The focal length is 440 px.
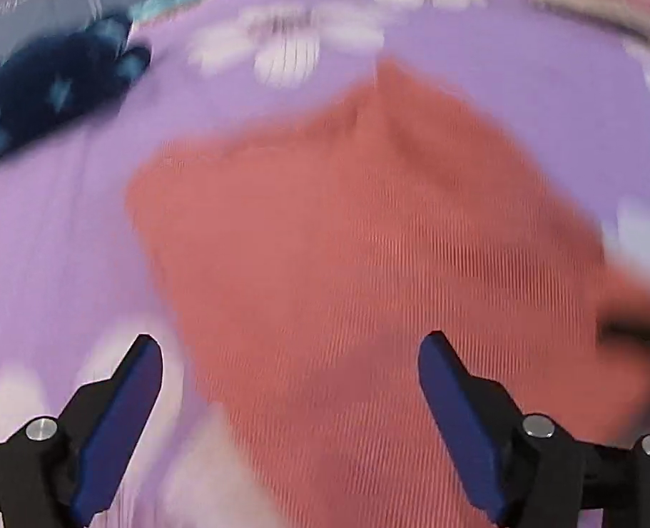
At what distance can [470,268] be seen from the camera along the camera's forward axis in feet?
0.688

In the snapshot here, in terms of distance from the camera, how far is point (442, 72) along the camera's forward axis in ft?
1.064

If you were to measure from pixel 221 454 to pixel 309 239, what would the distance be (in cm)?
12.0

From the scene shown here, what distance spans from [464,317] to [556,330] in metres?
0.046

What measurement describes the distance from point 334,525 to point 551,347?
122 millimetres

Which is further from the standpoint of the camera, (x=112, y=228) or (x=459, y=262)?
(x=112, y=228)

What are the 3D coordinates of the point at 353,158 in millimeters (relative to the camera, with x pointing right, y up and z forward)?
(18, 65, 267)

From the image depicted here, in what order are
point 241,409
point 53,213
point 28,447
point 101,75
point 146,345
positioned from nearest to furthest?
point 28,447
point 146,345
point 241,409
point 53,213
point 101,75

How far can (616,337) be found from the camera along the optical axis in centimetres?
16.1

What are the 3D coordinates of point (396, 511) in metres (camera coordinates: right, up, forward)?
(0.030, -0.099, 0.154)

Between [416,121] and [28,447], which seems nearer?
[28,447]

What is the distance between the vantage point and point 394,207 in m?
0.239

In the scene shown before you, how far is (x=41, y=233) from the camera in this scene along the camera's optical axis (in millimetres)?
266

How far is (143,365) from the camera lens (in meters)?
0.105

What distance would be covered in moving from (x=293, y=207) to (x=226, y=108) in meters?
0.128

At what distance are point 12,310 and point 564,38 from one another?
538 mm

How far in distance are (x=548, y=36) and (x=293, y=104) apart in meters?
0.286

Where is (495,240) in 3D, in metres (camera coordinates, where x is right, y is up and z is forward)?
(0.087, 0.011, 0.212)

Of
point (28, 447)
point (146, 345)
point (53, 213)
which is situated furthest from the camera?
point (53, 213)

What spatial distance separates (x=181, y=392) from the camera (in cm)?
19.3

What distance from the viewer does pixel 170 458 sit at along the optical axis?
0.572 ft

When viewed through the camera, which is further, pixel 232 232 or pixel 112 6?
pixel 112 6

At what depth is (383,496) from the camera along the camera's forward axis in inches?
6.25
